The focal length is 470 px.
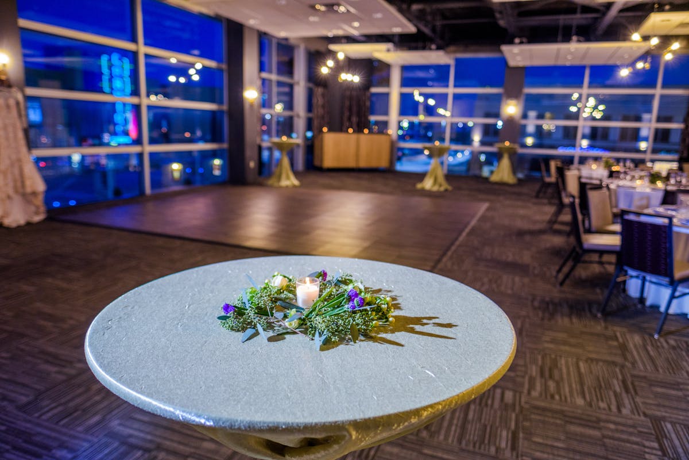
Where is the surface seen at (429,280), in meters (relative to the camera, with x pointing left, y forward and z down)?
(-0.32, 1.78, 0.19)

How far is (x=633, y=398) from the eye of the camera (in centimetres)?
238

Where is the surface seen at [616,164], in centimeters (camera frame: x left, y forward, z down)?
(-522, 895, -126)

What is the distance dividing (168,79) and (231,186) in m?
2.38

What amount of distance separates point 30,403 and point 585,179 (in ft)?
21.2

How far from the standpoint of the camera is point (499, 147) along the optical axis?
473 inches

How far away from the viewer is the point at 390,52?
11078 mm

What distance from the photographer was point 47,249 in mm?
4738

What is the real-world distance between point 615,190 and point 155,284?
5613 mm

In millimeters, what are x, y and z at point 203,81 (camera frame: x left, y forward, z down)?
(2976, 9859, -3122)

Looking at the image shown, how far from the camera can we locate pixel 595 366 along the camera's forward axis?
2707 mm

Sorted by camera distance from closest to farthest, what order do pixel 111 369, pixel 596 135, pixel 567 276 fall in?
1. pixel 111 369
2. pixel 567 276
3. pixel 596 135

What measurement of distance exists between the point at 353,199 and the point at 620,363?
616 cm

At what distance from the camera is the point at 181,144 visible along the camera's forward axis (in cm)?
896

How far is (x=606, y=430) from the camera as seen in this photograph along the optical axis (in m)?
2.12

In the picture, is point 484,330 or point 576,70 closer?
point 484,330

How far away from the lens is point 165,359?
1134mm

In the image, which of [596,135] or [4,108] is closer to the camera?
[4,108]

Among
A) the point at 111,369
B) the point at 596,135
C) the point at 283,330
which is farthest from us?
the point at 596,135

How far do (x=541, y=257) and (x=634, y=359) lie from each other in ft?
7.74

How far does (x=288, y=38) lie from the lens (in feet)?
40.0

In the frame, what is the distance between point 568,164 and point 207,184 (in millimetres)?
8017

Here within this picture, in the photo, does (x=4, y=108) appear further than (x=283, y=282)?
Yes
